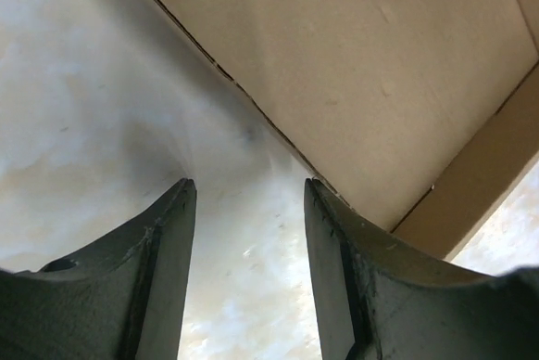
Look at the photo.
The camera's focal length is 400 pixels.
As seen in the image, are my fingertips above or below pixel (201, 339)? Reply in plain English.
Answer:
In the image, the fingertips are above pixel (201, 339).
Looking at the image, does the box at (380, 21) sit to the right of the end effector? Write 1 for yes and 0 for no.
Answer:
1
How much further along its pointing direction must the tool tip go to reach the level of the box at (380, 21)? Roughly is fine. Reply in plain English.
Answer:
To be level with the box at (380, 21), the gripper must still advance 2 in.
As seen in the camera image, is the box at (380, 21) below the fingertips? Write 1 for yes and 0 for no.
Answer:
0.
